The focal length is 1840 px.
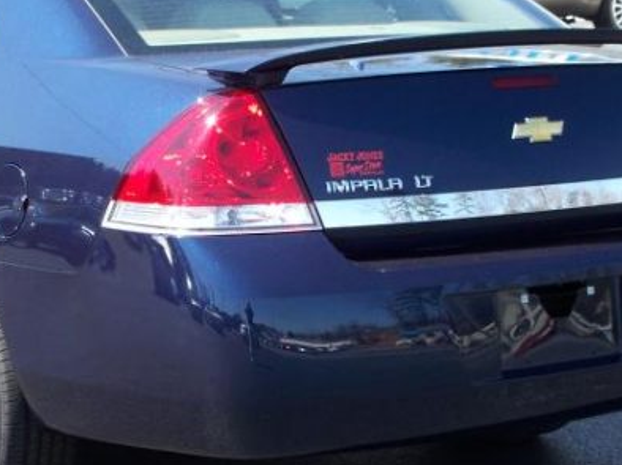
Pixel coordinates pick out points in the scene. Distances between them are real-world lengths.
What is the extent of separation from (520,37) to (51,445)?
1.51 metres

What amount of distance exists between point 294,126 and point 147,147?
1.09 ft

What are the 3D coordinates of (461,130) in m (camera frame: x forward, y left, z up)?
(4.17, -0.34, 0.23)

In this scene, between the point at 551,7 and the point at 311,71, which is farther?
the point at 551,7

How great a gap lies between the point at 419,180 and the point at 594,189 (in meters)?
0.49

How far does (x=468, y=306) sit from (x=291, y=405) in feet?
1.49

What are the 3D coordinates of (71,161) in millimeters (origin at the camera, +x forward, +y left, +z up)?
(4228, 553, 164)

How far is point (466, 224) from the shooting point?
13.6 feet

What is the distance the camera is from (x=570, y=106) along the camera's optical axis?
4351 mm

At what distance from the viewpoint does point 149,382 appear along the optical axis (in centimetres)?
405

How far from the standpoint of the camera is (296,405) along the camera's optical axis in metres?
3.94

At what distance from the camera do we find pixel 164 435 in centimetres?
409

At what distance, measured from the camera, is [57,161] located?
4.26 meters

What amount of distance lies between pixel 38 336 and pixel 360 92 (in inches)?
37.3

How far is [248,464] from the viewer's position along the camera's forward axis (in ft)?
17.9

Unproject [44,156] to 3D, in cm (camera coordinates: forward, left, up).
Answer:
(430, 63, 18)

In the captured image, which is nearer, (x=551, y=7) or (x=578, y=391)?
(x=578, y=391)

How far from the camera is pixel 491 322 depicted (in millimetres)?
4083

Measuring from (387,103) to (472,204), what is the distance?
0.30 meters

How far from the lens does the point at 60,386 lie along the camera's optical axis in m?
4.23

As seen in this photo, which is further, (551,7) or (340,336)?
(551,7)
